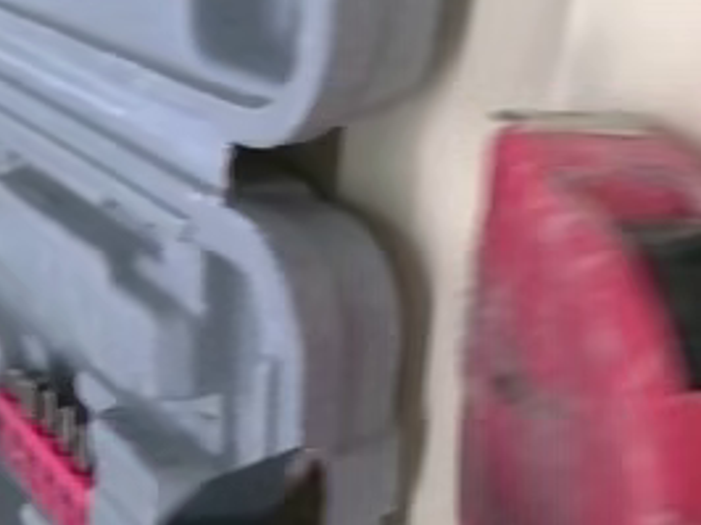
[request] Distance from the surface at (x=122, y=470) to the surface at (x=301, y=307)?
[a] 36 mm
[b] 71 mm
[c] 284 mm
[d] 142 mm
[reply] [b]
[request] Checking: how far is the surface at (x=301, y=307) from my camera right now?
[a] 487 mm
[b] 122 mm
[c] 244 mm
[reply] [b]
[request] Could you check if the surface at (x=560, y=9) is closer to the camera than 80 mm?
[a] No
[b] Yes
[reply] [a]
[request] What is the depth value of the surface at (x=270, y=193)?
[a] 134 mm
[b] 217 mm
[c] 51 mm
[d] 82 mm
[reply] [a]
